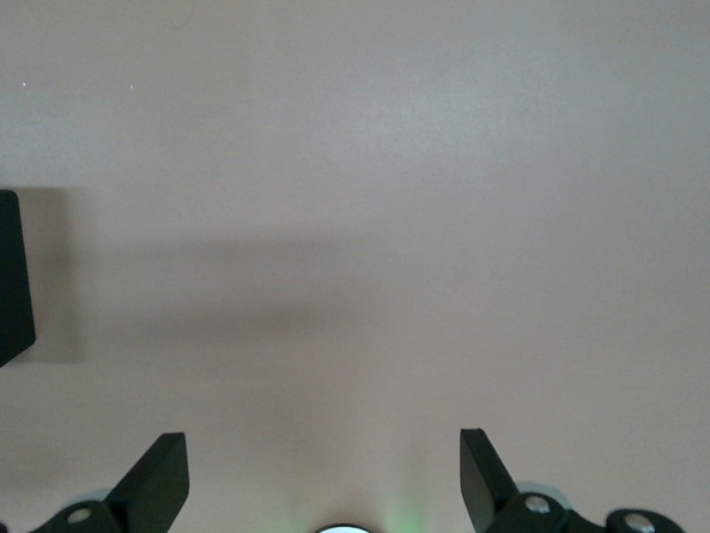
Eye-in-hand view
Relative to the camera, pixel column 673, row 206 sits at a depth of 0.619 m.
Along the camera's viewing axis, pixel column 563, row 153 is 0.607 m out.
Measured from the camera, pixel column 102, row 0 is 0.573 m away.
